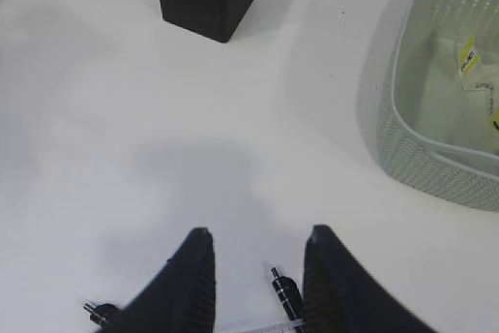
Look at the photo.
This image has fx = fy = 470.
<question>what's the in-plane offset to the pen at (288, 293) from the tool tip's line
(Unit: millimeters) Positive means right and down.</question>
<answer>+26, +172</answer>
<question>how far is the hand from the basket at (386, 121) at the finger tips
(Unit: millimeters)</question>
<answer>262</answer>
<question>What's the camera depth reading for the pen at (288, 293) (millimeters)?</question>
<answer>348</answer>
